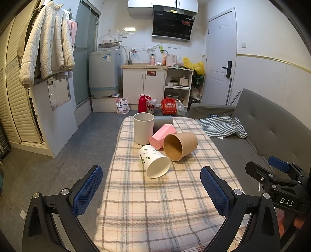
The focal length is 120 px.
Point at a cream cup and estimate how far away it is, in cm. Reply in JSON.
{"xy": [143, 128], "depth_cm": 39.1}
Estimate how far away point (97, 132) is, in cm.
137.6
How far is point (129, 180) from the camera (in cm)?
29.9
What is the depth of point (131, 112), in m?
1.962
